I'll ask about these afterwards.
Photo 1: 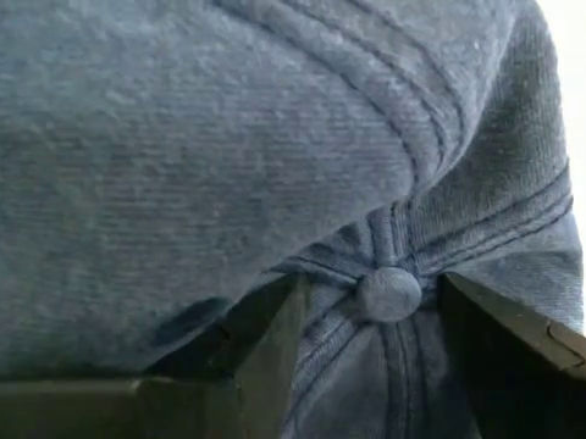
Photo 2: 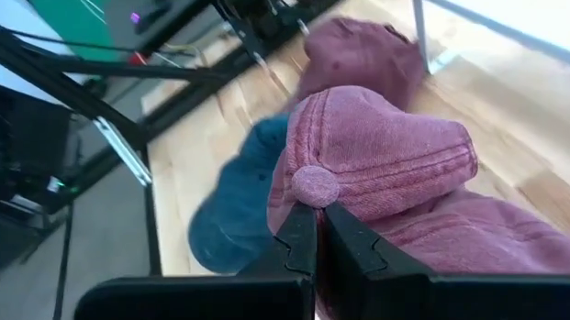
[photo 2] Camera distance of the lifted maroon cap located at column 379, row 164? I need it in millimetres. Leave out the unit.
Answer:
113
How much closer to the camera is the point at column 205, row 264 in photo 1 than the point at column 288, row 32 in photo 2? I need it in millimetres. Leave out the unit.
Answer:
520
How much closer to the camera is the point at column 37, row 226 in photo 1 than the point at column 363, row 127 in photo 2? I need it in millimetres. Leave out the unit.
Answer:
51
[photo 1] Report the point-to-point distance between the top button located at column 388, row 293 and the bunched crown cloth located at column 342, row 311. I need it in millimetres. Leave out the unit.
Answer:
13
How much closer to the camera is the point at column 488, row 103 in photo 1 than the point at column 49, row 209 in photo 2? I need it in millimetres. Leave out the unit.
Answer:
592
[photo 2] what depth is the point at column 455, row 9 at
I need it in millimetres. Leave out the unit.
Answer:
278
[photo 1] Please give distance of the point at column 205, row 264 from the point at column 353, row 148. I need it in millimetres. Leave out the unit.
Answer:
37
